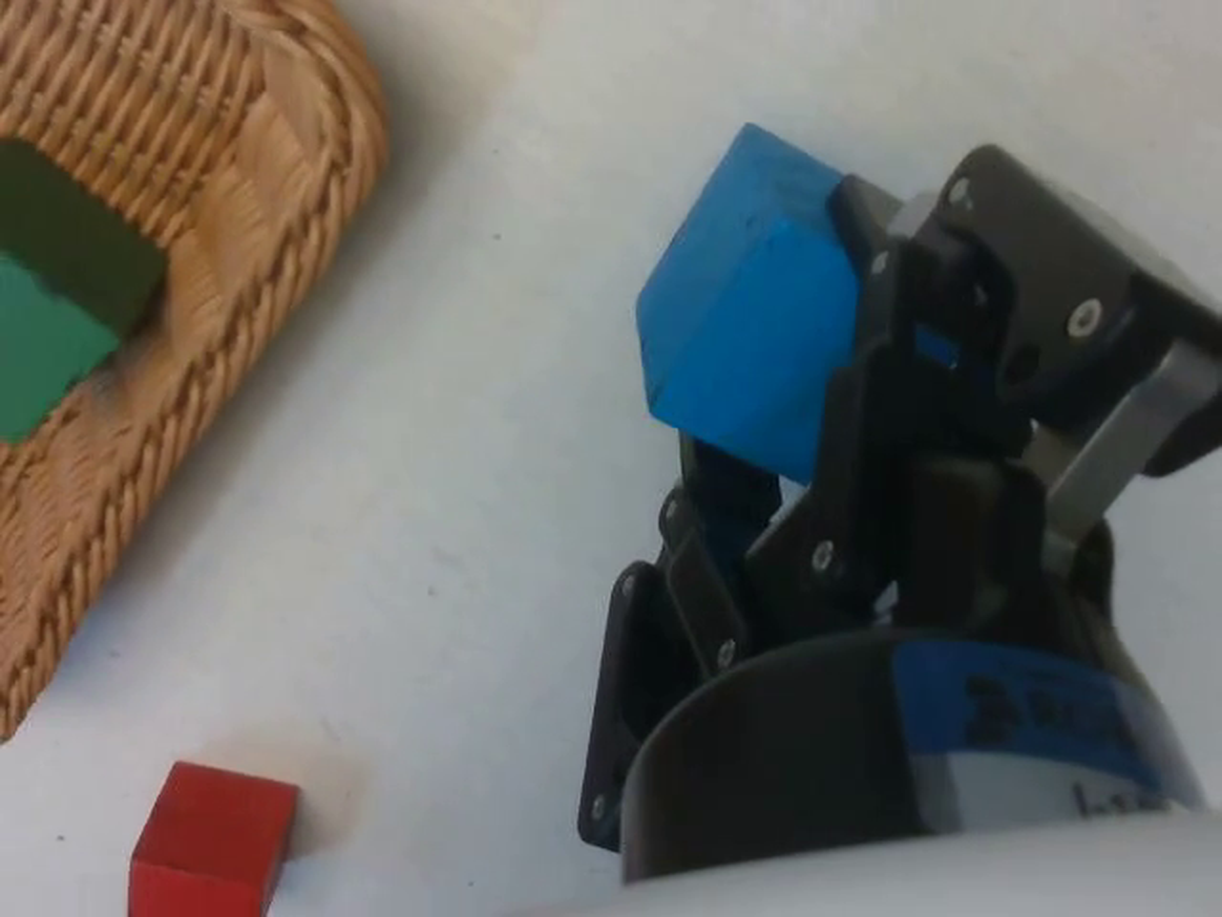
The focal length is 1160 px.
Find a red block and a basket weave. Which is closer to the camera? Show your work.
Red block: at (210, 851), depth: about 43.3 cm
Basket weave: at (222, 123), depth: about 31.0 cm
Depths: 31.0 < 43.3
Answer: basket weave
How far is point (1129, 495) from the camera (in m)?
0.378
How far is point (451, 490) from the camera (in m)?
0.386
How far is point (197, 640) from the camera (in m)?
0.427
